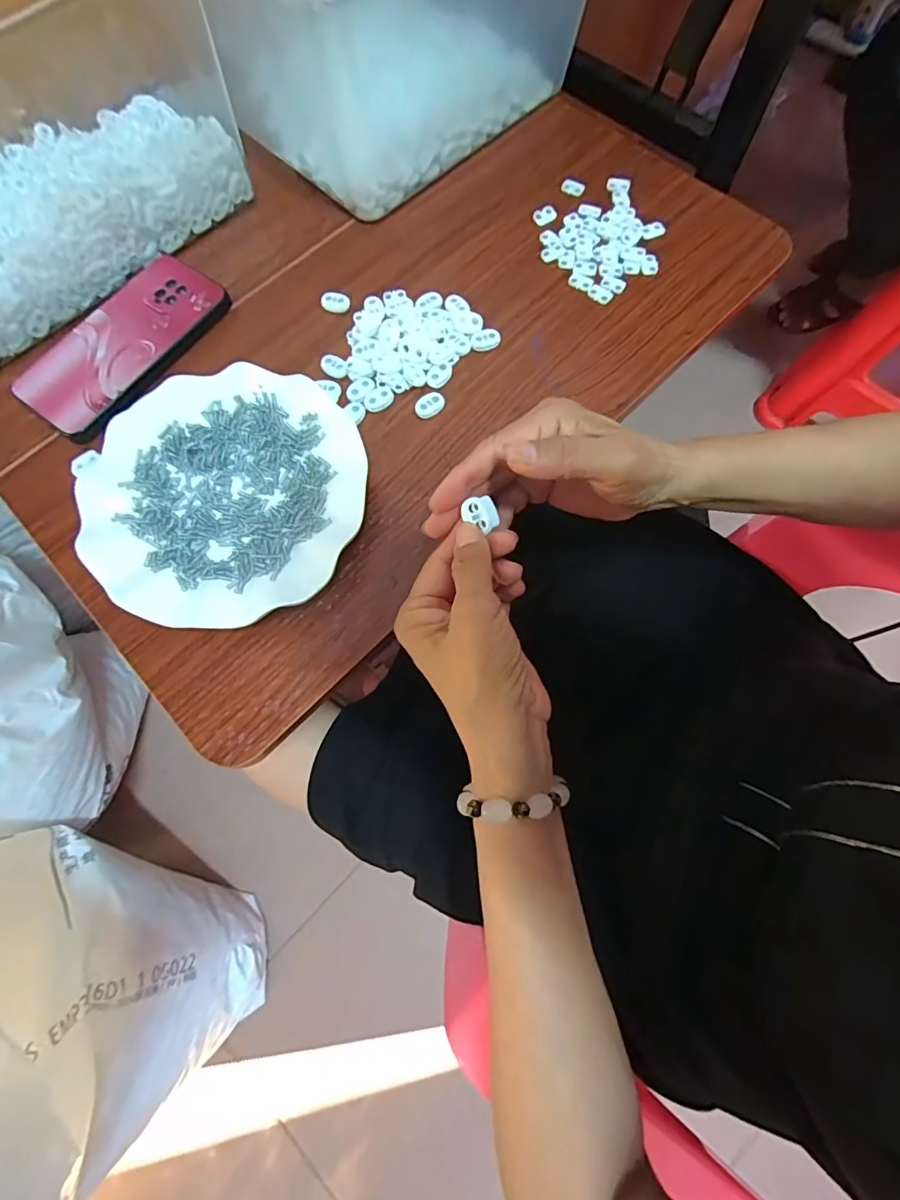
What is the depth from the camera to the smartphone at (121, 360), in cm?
37.7
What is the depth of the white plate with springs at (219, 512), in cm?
32.7
